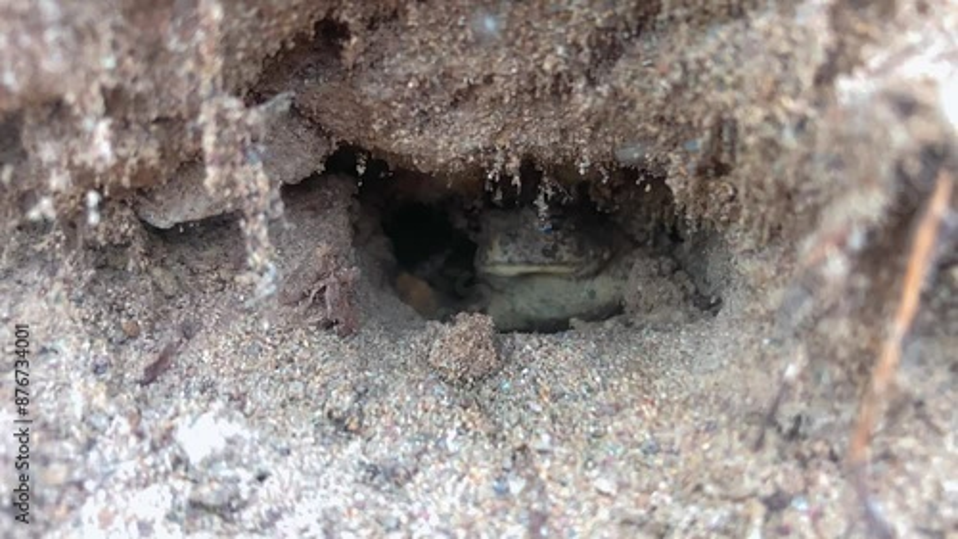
1. The toad near (548,269) — depth?
32.7 cm
2. The mud clump near (464,350) — depth?
26.1 cm
3. The spot at pixel (903,436) — depth?
22.7 cm
4. The burrow opening near (537,244) — depth?
32.5 cm
5. The thin root near (895,348) — depth?
20.5 cm
6. The spot at pixel (253,282) — depth?
26.0 cm
7. The spot at pixel (361,6) closer than 60 cm to the lens? True or false?
True
8. What's the straight distance from the burrow opening near (537,244) over to the spot at pixel (573,428)?
8.2 cm
